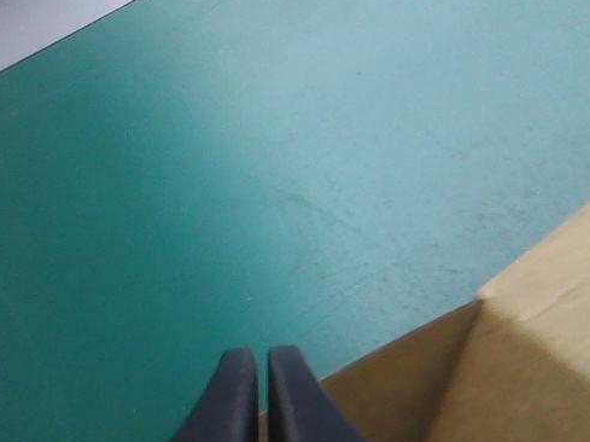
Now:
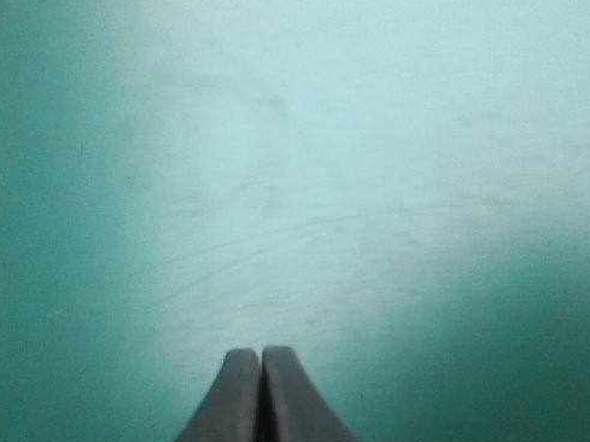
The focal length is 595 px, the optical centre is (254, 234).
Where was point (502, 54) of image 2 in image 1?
[485, 83]
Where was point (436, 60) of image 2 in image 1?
[426, 110]
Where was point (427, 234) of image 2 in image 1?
[460, 261]
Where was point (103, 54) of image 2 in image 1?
[161, 203]
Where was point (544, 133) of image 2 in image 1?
[546, 136]
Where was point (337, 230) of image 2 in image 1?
[377, 281]
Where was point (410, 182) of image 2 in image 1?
[432, 220]
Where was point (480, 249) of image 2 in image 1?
[514, 259]
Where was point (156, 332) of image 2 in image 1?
hidden
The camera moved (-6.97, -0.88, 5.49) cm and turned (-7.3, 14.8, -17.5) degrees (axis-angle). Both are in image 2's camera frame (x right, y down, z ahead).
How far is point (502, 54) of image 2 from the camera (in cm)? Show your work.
Match in image 1: (485, 83)
Lens distortion: small
Without the rotation = (485, 83) rotated by (7.3, -14.8, 17.5) degrees = (371, 66)
Parallax in x = 371 − 502 = -131 px
Pixels from centre = 371 − 254 = 117 px
Depth = (focal length × move right − pixels from centre × move ahead) / parallax = (595 × (-6.97) − 117 × 5.49) / (-131) = (-4147.15 − 642.33) / (-131) = -4789.48 / (-131) = 36.6 cm
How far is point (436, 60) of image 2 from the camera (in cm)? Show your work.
Match in image 1: (426, 110)
Lens distortion: small
Without the rotation = (426, 110) rotated by (7.3, -14.8, 17.5) degrees = (312, 71)
Parallax in x = 312 − 436 = -124 px
Pixels from centre = 312 − 254 = 58 px
Depth = (focal length × move right − pixels from centre × move ahead) / parallax = (595 × (-6.97) − 58 × 5.49) / (-124) = (-4147.15 − 318.42) / (-124) = -4465.57 / (-124) = 36.0 cm
